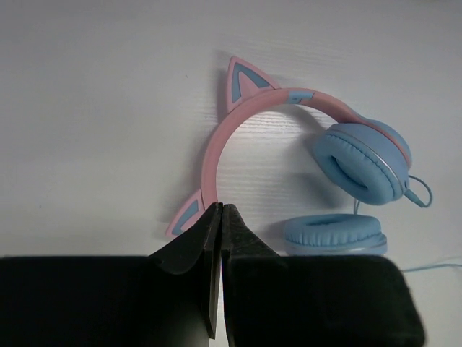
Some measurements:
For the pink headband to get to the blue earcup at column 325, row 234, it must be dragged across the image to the right.
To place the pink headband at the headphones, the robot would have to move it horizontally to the right in the image.
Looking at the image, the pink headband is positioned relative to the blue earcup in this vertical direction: up.
